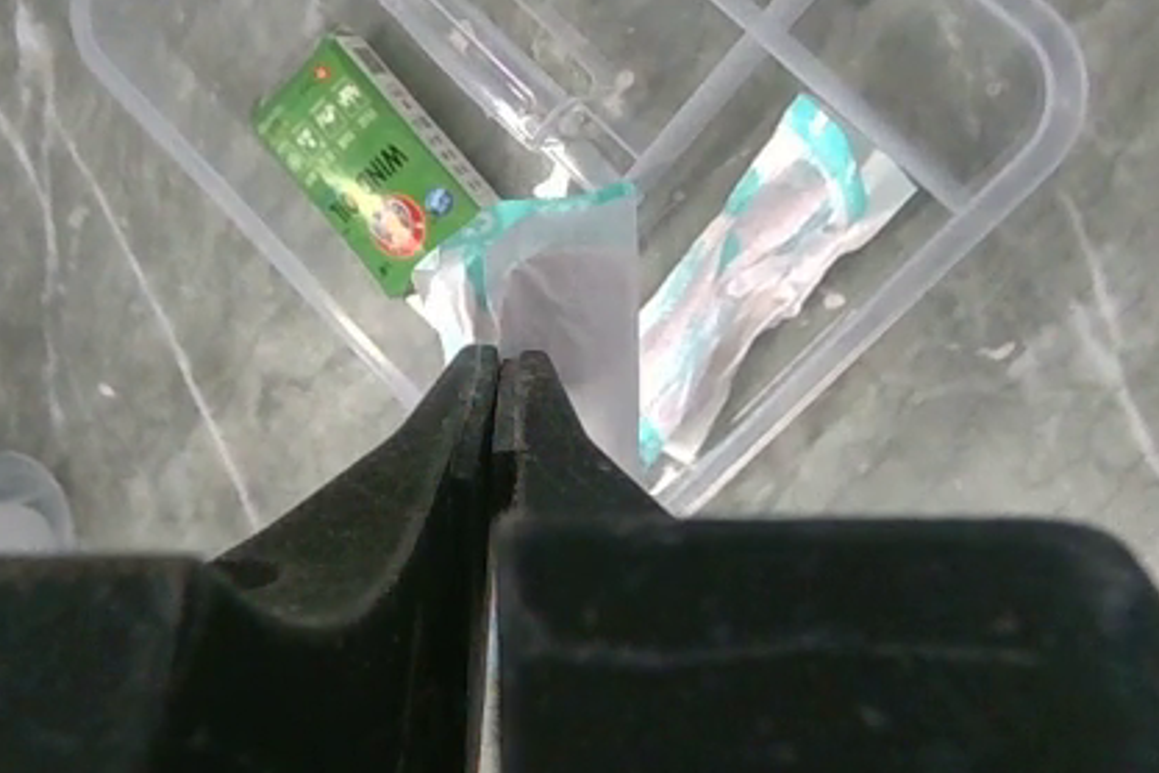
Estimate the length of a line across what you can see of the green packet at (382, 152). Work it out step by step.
Real size ≈ 3.4 cm
Edge pixels: (318, 207), (426, 116)
Size in the image = √((426 - 318)² + (207 - 116)²) = 141 px
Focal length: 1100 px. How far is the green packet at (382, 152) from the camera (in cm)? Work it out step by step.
Distance from the camera = focal length · real size / size in the image = 1100 · 3.4 / 141 = 26.5 cm
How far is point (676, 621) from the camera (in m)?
0.03
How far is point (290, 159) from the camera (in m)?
0.26
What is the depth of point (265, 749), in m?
0.04
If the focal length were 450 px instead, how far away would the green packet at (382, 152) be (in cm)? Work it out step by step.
Distance from the camera = focal length · real size / size in the image = 450 · 3.4 / 141 = 10.9 cm
